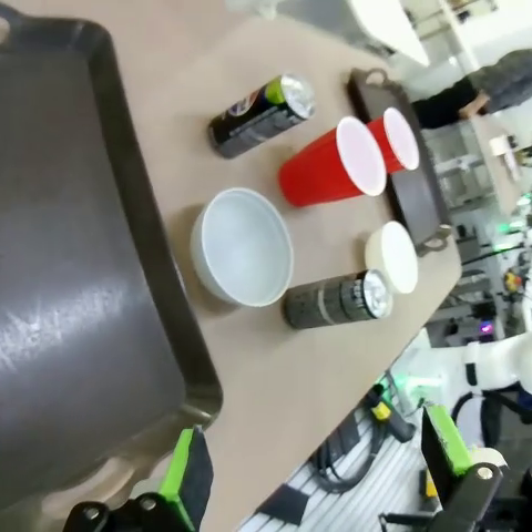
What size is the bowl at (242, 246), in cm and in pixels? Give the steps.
Real size ≈ 11.6 cm
Opposite edges: (242, 188), (242, 304)
Size in pixels = 304 − 188 = 116 px
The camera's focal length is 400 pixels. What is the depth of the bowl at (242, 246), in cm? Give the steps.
Distance from the camera = focal length × real size ÷ size in pixels = 400 × 11.6 ÷ 116 = 40.0 cm
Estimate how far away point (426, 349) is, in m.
1.010
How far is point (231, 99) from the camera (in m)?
0.475
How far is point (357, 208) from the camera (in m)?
0.656
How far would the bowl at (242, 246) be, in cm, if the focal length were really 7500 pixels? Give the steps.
Distance from the camera = focal length × real size ÷ size in pixels = 7500 × 11.6 ÷ 116 = 750.0 cm
